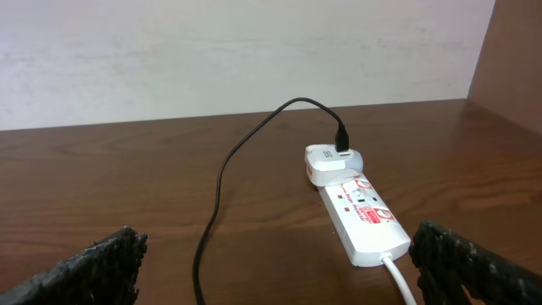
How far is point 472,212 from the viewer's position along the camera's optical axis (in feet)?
1.10

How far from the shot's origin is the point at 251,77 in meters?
0.58

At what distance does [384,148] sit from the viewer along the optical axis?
18.64 inches

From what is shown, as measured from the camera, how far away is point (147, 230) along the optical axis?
1.074ft

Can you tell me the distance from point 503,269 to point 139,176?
1.447 feet

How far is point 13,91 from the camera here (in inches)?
21.30

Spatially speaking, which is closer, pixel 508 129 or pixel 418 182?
pixel 418 182

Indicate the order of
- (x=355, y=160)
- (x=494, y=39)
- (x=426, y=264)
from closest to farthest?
(x=426, y=264), (x=355, y=160), (x=494, y=39)

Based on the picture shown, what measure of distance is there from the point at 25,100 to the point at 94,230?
0.41 meters

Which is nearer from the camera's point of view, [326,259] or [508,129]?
[326,259]

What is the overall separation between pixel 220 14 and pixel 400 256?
0.49m

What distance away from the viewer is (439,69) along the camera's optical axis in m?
0.62

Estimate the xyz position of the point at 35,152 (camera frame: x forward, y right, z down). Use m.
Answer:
(0.500, -0.428, 0.003)

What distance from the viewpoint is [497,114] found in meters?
0.58

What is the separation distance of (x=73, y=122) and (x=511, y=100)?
911 millimetres

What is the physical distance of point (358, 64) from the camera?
1.954ft

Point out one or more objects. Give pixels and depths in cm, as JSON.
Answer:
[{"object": "socket", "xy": [363, 215], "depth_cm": 30.1}, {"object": "wooden side panel", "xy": [517, 59], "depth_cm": 52.7}]

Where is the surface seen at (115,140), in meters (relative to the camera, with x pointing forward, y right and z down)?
(0.532, -0.298, -0.021)
